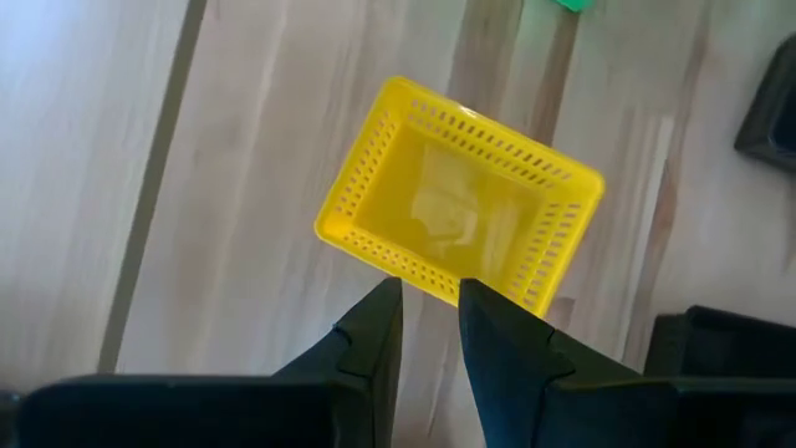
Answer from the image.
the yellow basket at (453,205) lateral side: right
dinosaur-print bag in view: False.
